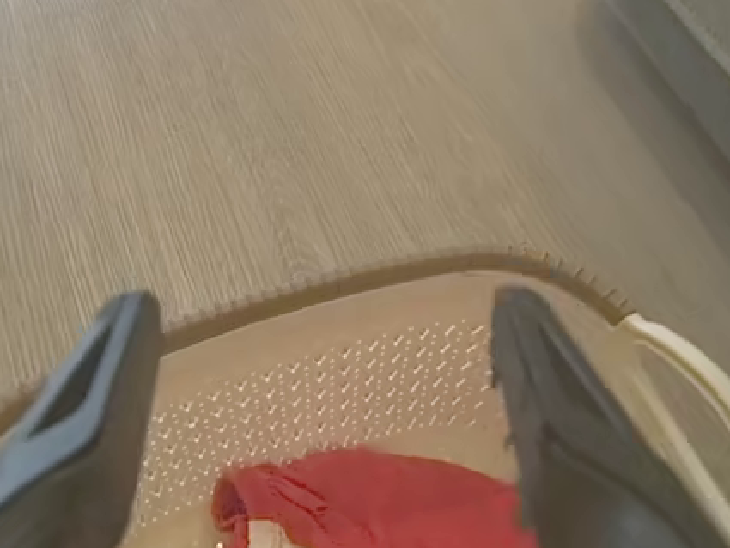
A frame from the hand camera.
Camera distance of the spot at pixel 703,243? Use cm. Approx. 56.7 centimeters
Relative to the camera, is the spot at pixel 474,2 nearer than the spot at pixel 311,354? No
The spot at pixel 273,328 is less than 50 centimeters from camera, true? Yes
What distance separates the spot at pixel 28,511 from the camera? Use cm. Approx. 7.6 centimeters
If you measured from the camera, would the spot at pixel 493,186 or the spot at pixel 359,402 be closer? The spot at pixel 359,402
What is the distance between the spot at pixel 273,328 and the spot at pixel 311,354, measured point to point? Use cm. Approx. 3.2 centimeters
